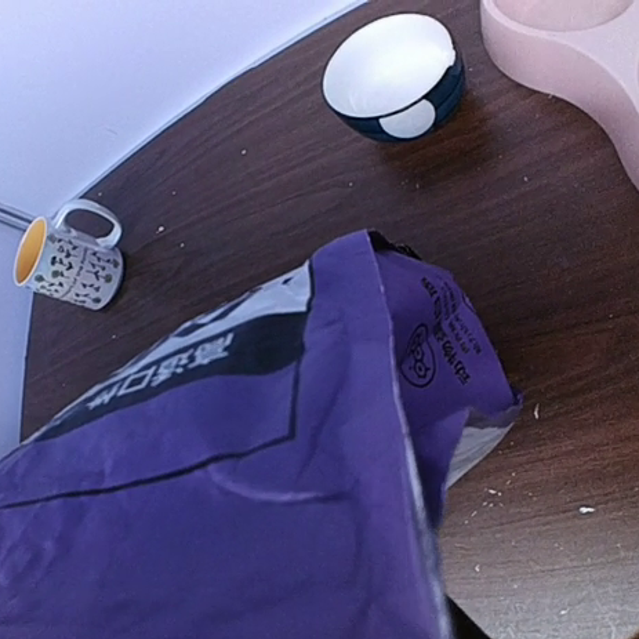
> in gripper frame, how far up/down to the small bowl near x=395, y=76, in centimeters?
You'd move 14 centimeters up.
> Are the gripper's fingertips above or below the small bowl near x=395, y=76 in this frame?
In the frame, the gripper's fingertips are below the small bowl near x=395, y=76.
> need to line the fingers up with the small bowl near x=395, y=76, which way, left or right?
Should be right.
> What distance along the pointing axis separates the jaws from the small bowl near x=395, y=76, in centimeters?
Looks like 34 centimeters.
